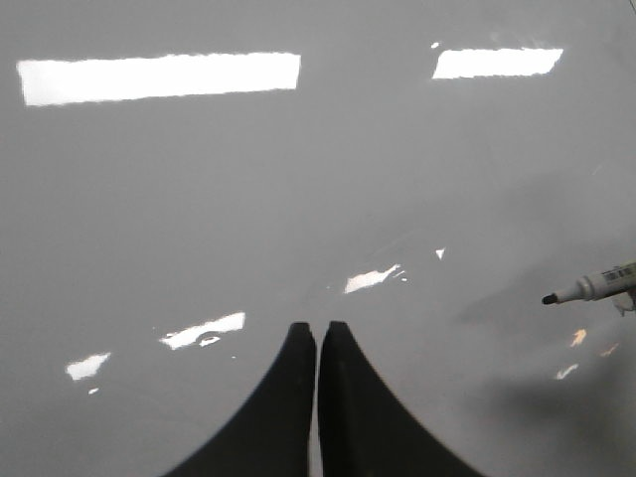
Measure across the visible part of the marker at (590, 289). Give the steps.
True size: about 1.3 cm
Edges: (587, 275), (594, 300)
Size in pixels = sqrt((594 - 587)^2 + (300 - 275)^2) = 26 px
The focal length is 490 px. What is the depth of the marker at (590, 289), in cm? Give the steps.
Depth = focal length * true size / size in pixels = 490 * 1.3 / 26 = 24.5 cm
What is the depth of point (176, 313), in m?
0.238
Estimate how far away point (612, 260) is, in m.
0.404
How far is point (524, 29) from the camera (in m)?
0.444
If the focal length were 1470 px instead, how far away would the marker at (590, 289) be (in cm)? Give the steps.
Depth = focal length * true size / size in pixels = 1470 * 1.3 / 26 = 73.5 cm
